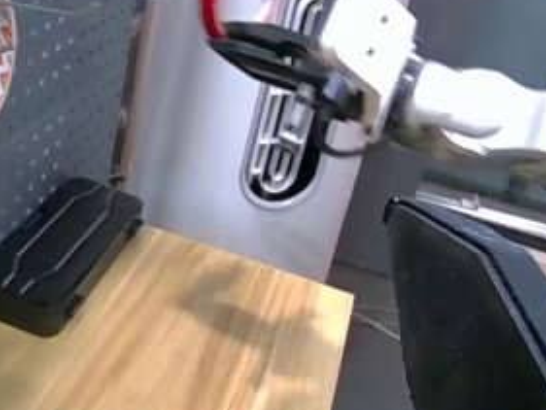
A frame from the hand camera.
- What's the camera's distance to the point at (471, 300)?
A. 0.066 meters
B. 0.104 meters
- B
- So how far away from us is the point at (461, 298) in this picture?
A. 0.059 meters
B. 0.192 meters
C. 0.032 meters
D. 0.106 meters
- D
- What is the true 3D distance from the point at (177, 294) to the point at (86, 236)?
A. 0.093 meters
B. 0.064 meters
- A
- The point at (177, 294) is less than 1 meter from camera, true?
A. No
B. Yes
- B
